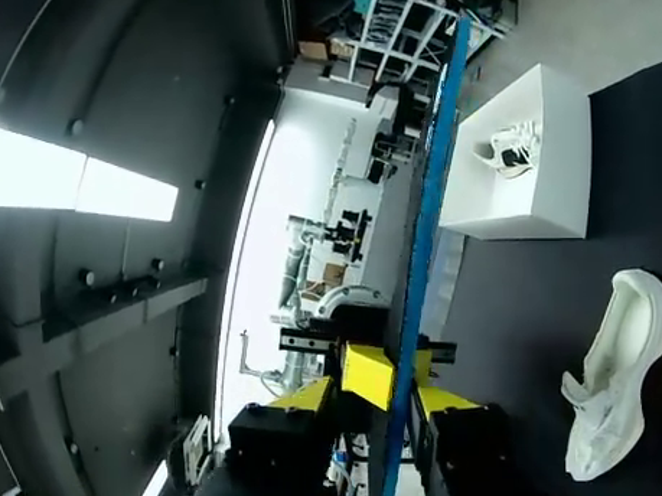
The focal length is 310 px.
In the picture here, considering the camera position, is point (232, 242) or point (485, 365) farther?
point (232, 242)

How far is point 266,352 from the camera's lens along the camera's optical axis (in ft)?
16.174

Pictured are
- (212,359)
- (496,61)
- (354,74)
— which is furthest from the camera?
(212,359)

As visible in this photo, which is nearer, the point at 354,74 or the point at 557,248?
the point at 557,248

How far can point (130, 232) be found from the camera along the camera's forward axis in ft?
9.683

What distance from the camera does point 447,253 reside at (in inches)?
38.58

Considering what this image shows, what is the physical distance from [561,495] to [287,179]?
4990 millimetres

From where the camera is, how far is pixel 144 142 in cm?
277.9

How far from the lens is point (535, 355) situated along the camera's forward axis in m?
0.442

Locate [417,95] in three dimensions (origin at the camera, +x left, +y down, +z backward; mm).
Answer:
(-996, -1891, -3281)

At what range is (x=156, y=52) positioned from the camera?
2264mm

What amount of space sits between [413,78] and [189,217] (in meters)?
4.242

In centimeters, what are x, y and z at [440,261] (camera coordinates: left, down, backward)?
(-38.8, 4.7, -102.7)

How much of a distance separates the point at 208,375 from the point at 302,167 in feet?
13.224

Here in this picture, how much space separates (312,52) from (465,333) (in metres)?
4.853

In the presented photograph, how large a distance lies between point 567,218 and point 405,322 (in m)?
0.442

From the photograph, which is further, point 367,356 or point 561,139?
point 561,139

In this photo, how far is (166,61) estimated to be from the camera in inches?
98.54

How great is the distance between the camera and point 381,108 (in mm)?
3395

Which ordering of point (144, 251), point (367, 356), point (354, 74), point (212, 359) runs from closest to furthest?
point (367, 356) < point (144, 251) < point (354, 74) < point (212, 359)

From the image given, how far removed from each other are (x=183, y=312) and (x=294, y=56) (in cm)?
487.2

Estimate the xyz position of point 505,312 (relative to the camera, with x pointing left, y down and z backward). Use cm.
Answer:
(-38.3, 14.0, -57.8)

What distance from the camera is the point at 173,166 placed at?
3.613m
